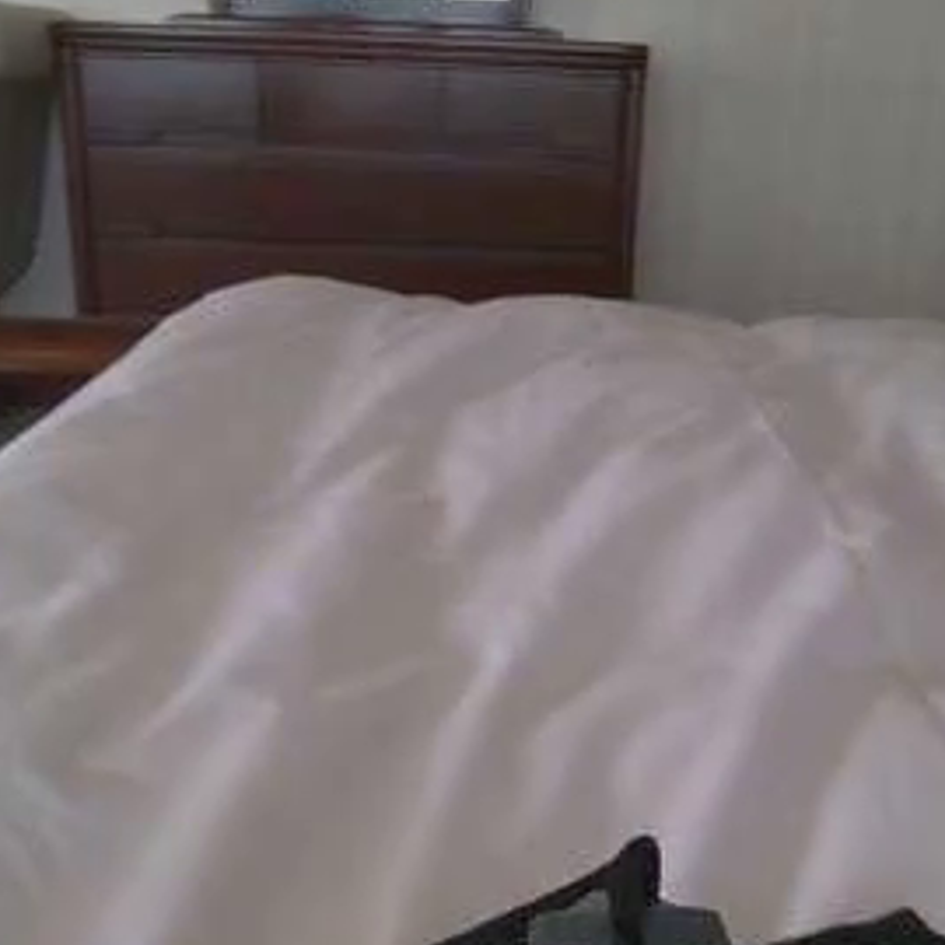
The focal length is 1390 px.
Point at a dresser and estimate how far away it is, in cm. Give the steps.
Location: (400, 159)
Edge pixels: (68, 170), (639, 148)
Size in pixels = sqrt((639 - 68)^2 + (170 - 148)^2) = 571 px
Real size ≈ 114.1 cm
Distance from the camera = focal length * real size / size in pixels = 1390 * 114.1 / 571 = 277.8 cm
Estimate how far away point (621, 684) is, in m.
0.564
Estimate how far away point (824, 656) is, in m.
0.591
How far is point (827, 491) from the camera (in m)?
0.809
